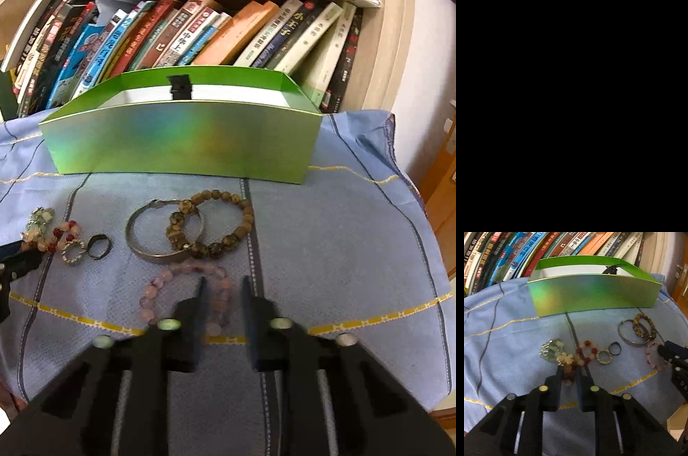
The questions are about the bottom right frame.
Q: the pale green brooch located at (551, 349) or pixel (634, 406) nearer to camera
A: It's pixel (634, 406).
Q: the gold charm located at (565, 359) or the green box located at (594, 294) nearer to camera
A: It's the gold charm.
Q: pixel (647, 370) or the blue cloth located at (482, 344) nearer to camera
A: It's pixel (647, 370).
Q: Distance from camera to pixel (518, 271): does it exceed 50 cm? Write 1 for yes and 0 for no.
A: 0
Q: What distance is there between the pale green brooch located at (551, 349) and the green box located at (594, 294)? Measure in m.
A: roughly 0.113 m
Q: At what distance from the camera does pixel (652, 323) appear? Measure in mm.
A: Looks like 176 mm.
